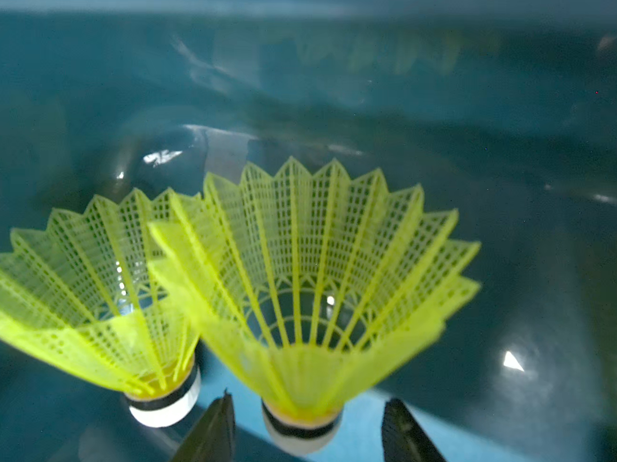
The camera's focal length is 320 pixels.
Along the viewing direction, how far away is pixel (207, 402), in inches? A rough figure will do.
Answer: 5
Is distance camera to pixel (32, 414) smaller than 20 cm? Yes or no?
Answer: yes
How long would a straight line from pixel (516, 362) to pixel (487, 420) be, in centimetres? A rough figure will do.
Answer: 2
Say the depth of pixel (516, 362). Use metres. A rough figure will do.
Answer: 0.09
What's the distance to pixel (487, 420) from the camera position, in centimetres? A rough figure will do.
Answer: 10
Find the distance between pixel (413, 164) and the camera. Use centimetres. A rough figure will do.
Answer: 9
